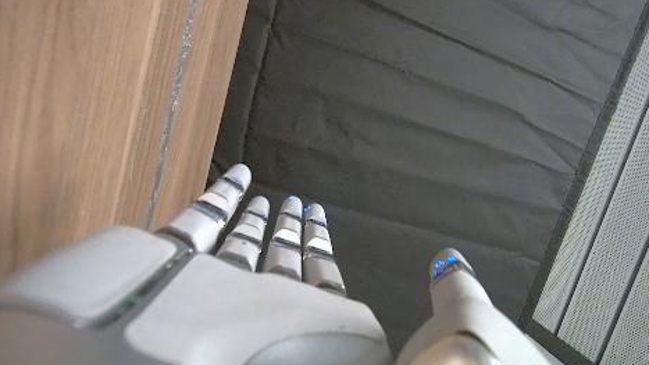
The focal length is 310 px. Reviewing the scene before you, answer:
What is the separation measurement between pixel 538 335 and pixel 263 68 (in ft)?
5.56

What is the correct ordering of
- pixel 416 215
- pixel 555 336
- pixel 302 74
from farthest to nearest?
pixel 555 336
pixel 416 215
pixel 302 74

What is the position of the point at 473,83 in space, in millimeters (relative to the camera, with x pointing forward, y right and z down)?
(671, 320, -194)

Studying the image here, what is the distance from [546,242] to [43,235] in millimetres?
905

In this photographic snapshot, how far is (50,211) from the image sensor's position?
21.2 centimetres

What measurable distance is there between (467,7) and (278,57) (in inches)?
15.76

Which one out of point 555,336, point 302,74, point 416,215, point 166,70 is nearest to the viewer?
point 166,70

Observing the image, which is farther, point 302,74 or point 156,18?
point 302,74

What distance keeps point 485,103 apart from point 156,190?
0.65 metres

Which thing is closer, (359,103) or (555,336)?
(359,103)

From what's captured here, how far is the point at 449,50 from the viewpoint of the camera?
658 millimetres

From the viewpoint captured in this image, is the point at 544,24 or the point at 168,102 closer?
the point at 168,102

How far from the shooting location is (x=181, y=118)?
1.348 feet

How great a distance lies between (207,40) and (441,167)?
1.663 ft

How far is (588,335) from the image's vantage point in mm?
1268

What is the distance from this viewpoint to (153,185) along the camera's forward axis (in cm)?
37.4

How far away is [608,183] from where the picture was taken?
4.571 ft

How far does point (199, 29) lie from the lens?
399mm

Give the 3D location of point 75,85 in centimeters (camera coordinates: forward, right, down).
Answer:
(20.9, -16.1, -5.8)

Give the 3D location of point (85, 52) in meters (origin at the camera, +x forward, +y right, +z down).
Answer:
(0.210, -0.155, -0.078)

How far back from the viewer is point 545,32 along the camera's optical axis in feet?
2.22

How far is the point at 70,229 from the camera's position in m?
0.24

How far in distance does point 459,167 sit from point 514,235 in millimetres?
215
